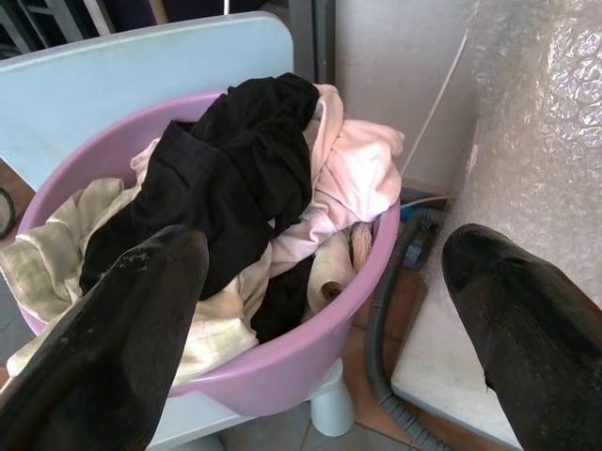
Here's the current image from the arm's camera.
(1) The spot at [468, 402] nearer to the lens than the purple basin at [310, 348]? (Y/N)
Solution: N
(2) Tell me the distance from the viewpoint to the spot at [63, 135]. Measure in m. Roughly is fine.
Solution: approx. 0.45 m
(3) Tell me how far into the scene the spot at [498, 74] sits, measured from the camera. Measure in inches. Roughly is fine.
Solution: approx. 10 in
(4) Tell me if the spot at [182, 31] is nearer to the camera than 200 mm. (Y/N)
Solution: N
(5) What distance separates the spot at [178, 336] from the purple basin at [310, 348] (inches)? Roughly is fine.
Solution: approx. 7 in
